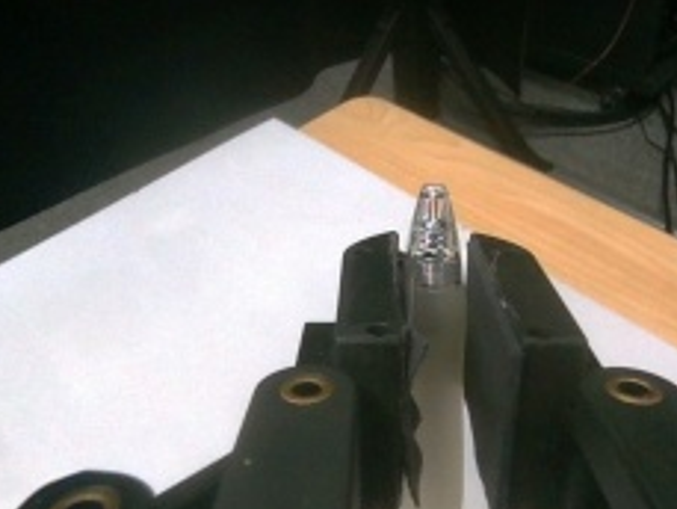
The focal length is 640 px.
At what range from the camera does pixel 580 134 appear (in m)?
1.521

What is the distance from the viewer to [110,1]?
2.766ft

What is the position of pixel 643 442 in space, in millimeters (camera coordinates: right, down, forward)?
(29, 18, 60)

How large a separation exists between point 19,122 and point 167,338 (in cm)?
57.5

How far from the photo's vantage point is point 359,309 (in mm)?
82

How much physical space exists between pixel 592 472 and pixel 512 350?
0.016 m

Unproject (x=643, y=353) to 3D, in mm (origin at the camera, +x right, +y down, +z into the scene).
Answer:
(155, 50, 318)

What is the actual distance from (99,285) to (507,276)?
358 mm

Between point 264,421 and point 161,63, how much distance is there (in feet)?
3.085

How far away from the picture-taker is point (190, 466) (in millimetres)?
303

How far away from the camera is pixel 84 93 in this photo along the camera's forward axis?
2.810 feet

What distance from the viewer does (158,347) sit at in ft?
1.180

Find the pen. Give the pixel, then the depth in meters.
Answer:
[433,347], 0.094 meters

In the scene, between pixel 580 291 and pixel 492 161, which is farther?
pixel 492 161

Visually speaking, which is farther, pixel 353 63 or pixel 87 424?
pixel 353 63

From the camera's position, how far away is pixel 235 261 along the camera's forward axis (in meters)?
0.403

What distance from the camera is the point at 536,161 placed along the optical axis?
4.772 ft

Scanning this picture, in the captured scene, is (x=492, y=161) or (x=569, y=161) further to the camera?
(x=569, y=161)
